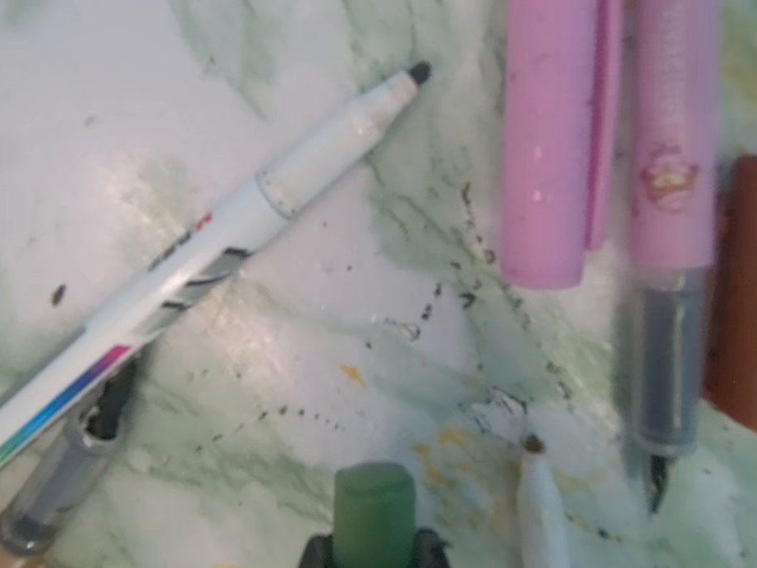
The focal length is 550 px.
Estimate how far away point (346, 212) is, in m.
0.099
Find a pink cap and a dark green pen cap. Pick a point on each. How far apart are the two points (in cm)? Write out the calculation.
Pink cap: at (563, 70), depth ≈ 8.1 cm
Dark green pen cap: at (371, 521), depth ≈ 7.9 cm
Difference across the image ≈ 6.7 cm
Depth difference = 8.1 - 7.9 = 0.2 cm
Distance = sqrt(difference across the image^2 + depth difference^2) = sqrt(6.7^2 + 0.2^2) = 6.7 cm
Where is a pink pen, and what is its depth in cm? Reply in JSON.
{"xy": [673, 114], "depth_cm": 8.2}
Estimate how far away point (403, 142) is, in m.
0.096
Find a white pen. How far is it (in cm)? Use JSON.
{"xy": [211, 274], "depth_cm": 9.5}
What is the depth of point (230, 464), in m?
0.112
